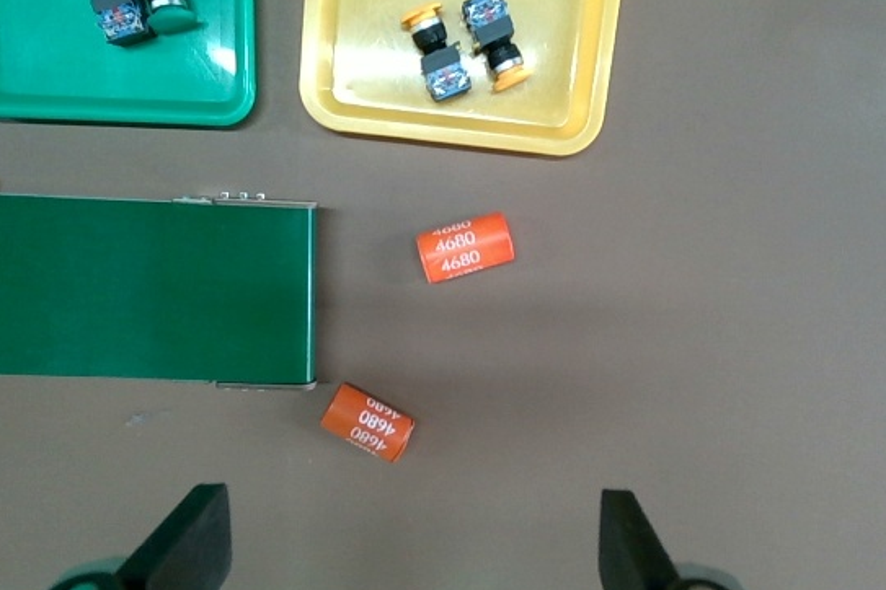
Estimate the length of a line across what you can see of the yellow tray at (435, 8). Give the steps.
Real span: about 26.7 cm
Endpoints: (303, 0), (618, 20)
Apparent span = sqrt((618 - 303)^2 + (20 - 0)^2) = 316 px
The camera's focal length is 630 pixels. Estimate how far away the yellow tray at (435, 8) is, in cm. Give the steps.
Distance = focal length * real span / apparent span = 630 * 26.7 / 316 = 53.2 cm
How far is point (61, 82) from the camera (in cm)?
55.0
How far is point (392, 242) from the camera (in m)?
0.59
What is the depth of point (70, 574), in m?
0.63
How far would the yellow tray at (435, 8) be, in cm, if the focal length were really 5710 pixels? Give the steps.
Distance = focal length * real span / apparent span = 5710 * 26.7 / 316 = 482.5 cm
